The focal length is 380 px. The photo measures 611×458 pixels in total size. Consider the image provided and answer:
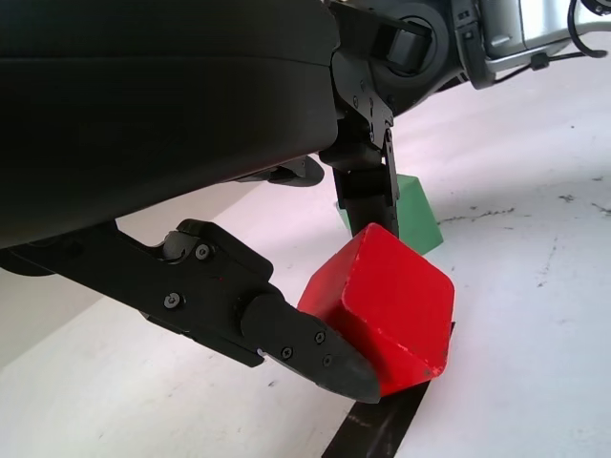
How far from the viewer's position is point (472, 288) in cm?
18.7

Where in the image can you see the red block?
[382, 306]

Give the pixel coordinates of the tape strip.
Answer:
(377, 432)

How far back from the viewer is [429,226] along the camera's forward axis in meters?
0.232

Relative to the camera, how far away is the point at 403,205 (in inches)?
8.87
